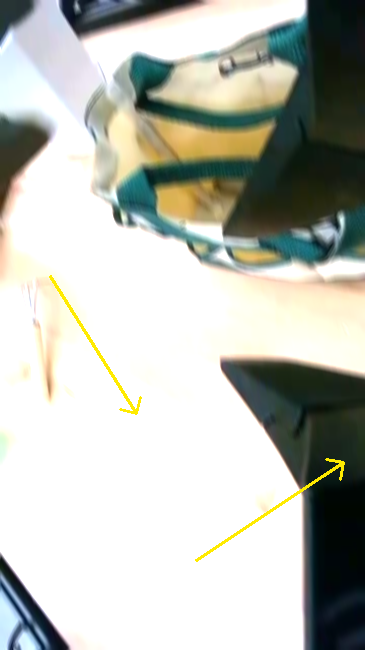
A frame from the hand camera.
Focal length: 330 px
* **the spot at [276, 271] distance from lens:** 27.9 centimetres
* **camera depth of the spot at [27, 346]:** 44.6 centimetres
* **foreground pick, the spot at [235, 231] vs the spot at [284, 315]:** The spot at [235, 231]
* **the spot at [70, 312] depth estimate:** 41.3 centimetres
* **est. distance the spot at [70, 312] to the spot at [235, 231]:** 35.3 centimetres
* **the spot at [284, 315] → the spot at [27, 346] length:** 34.4 centimetres
